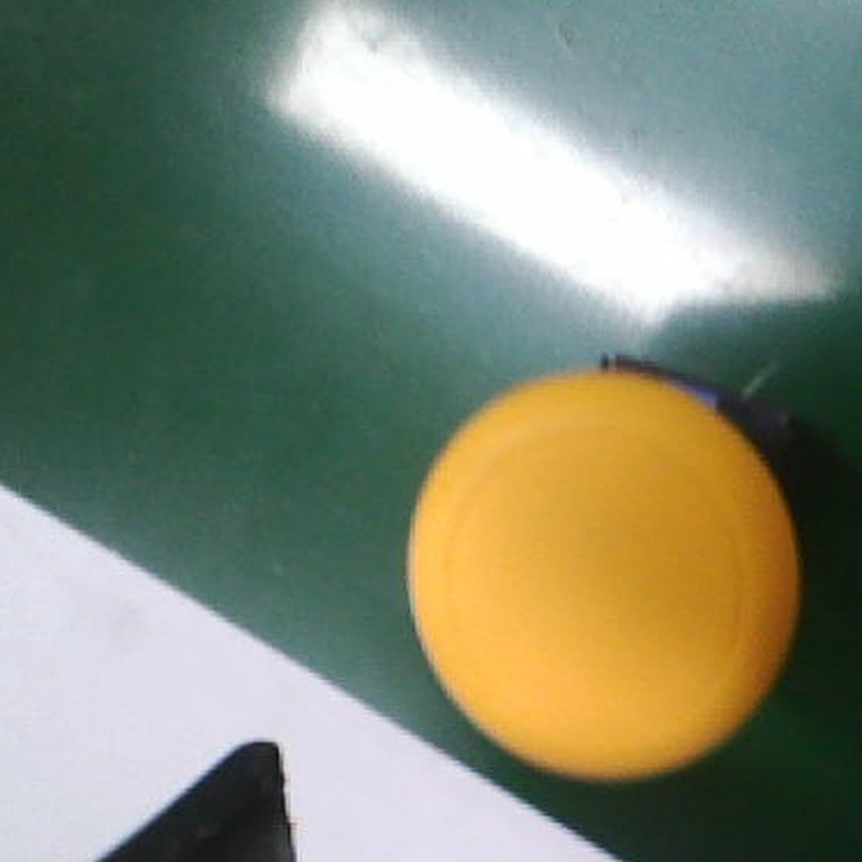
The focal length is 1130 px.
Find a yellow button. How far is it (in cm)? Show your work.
Location: (607, 552)
Edge pixels: (460, 431), (747, 717)
Size in the image = sqrt((747 - 460)^2 + (717 - 431)^2) = 405 px
Physical size ≈ 4.1 cm
Distance from the camera = focal length * physical size / size in the image = 1130 * 4.1 / 405 = 11.4 cm
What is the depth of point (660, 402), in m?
0.11
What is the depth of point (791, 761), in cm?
18.5
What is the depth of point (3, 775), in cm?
29.0
